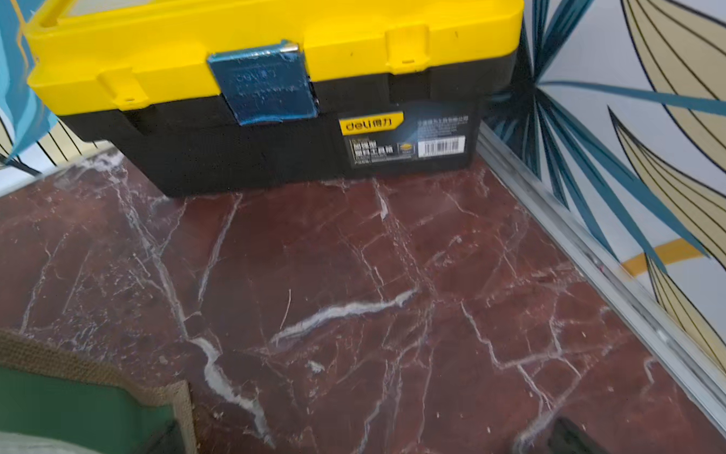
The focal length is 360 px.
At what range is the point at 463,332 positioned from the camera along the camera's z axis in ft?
0.950

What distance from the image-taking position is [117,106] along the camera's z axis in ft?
0.909

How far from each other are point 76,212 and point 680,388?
584mm

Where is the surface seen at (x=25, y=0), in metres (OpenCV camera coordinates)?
(-0.347, -0.217, 0.373)

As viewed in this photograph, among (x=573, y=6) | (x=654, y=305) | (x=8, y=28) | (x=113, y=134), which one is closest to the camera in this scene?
(x=573, y=6)

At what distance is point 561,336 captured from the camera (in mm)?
278

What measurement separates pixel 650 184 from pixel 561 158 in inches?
3.61

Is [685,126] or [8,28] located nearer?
[685,126]

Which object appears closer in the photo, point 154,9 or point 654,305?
point 154,9

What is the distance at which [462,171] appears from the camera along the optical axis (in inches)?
14.50

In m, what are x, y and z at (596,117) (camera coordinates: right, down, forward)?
(0.192, -0.084, 0.301)

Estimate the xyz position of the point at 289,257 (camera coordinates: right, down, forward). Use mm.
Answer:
(-71, 27, 347)

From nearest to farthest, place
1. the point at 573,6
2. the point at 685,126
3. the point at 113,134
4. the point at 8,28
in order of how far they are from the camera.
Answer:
the point at 685,126 < the point at 573,6 < the point at 113,134 < the point at 8,28

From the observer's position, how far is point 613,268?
347 millimetres

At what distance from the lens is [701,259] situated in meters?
0.268

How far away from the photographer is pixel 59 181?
44.8 centimetres

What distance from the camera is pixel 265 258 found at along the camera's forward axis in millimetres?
350

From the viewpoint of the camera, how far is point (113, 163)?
1.475ft

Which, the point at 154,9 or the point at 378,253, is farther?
the point at 378,253

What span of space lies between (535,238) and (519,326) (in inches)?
3.09

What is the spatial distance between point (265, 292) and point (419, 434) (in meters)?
0.170

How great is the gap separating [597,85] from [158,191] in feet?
1.448

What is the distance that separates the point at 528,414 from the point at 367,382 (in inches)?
4.59
